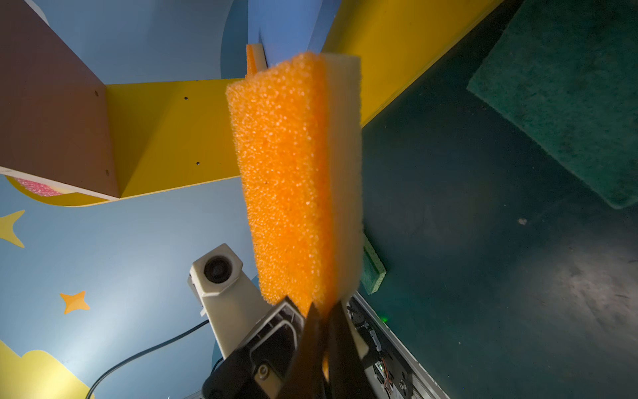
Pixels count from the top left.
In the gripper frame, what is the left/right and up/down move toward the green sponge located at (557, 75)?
Right: 14.2cm, then up: 8.0cm.
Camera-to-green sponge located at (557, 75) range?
13.3cm.
